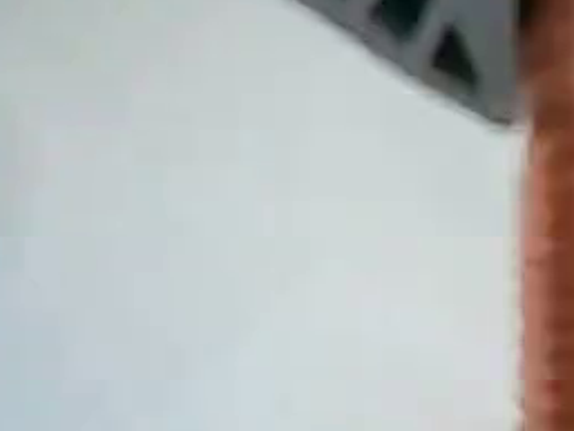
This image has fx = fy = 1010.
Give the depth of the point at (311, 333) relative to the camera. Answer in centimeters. 18.9 cm
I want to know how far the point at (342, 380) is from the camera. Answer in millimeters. 190 mm
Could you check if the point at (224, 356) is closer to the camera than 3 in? nope
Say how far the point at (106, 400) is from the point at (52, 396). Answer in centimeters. 1.1 cm
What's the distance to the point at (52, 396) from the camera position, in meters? 0.204 m
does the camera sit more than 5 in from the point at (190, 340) yep
